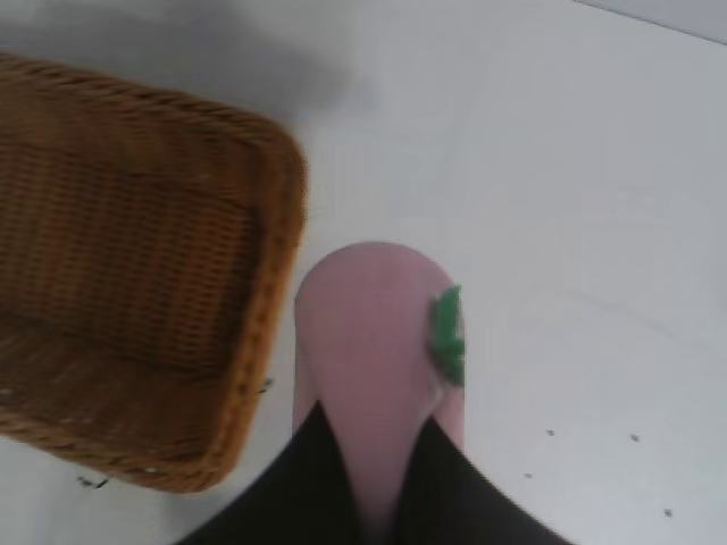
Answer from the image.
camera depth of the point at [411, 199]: 13.8 in
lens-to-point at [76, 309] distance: 13.9 in
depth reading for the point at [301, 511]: 2.8 in
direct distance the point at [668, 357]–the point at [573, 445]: 3.0 in
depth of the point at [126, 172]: 14.1 in
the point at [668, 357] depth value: 13.4 in
